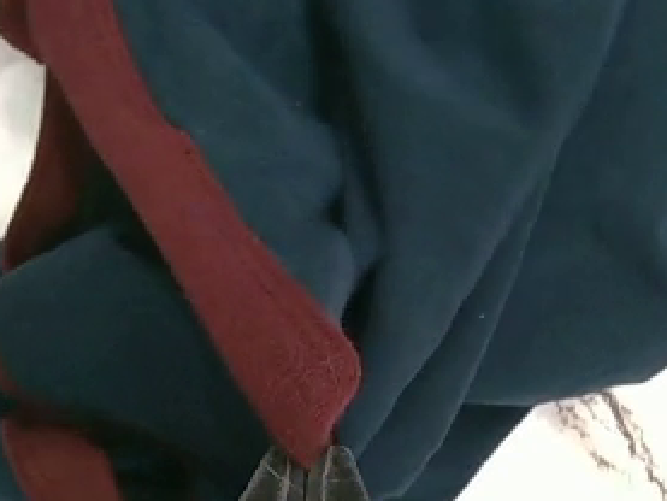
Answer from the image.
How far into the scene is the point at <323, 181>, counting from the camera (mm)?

203

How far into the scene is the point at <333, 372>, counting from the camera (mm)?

147

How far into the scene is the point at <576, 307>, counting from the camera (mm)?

266

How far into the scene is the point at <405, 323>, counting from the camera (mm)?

205

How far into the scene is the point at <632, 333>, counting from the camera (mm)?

273

